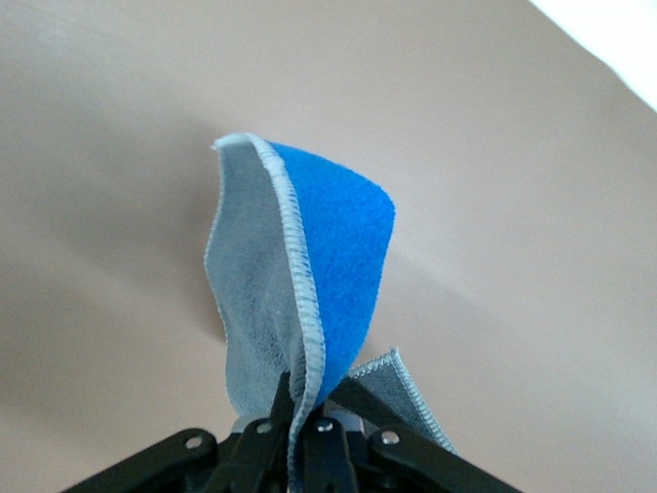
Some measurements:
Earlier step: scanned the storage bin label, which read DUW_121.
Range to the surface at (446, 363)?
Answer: around 0.370 m
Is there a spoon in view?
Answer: No, there isn't.
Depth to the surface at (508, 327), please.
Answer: around 0.369 m
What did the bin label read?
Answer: DUW_121
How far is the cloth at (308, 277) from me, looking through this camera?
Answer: around 0.159 m
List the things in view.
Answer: Cloth, black gripper, plain beige surface
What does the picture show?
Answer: A black gripper holds a folded blue and grey cloth with stitched edges against a plain beige background.
